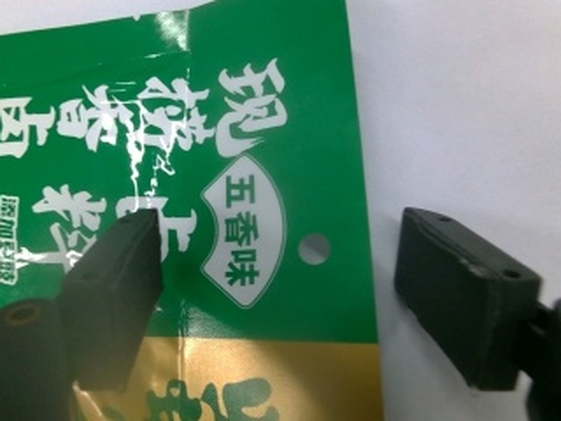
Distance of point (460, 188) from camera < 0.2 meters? Yep
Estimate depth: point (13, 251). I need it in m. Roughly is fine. 0.11 meters
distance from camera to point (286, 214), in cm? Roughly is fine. 10 centimeters
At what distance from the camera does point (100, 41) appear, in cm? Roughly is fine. 12 centimeters
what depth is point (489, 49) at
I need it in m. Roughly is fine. 0.12 meters
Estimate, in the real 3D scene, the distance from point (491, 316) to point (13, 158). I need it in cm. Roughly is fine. 13 centimeters
